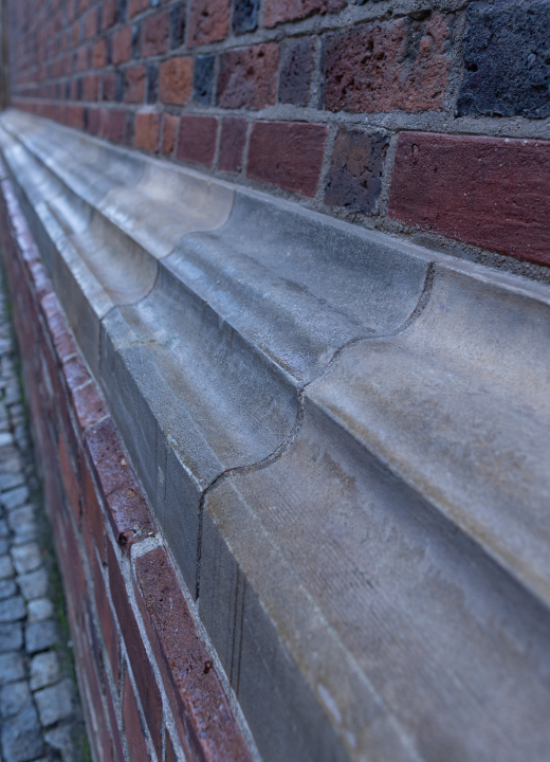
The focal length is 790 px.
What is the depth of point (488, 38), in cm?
44.4
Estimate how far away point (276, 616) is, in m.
0.369
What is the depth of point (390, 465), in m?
0.375
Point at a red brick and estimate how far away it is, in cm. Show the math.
Pixel: (136, 650)
Opposite edges: (107, 544), (160, 749)
Size in the image = sqrt((160 - 107)^2 + (749 - 544)^2) = 212 px
Real size: about 14.0 cm
Distance from the camera = focal length * real size / size in the image = 790 * 14.0 / 212 = 52.2 cm
